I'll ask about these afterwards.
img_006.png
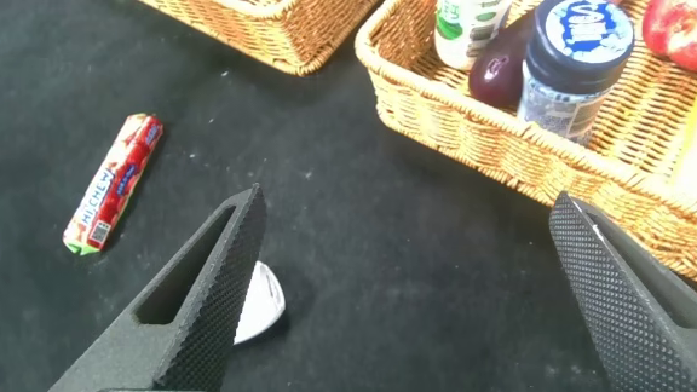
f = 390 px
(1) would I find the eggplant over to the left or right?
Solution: right
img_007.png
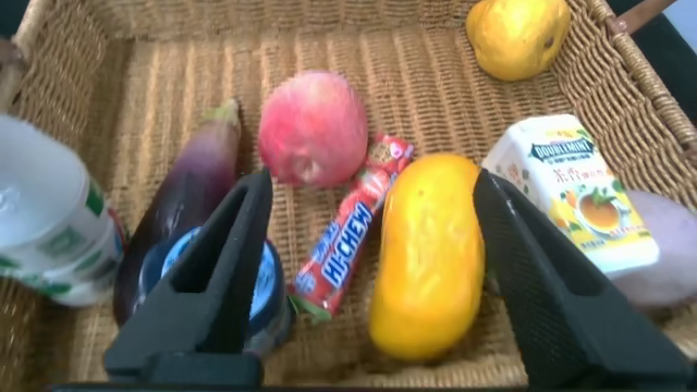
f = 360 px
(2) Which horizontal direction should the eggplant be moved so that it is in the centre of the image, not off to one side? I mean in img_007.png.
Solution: right
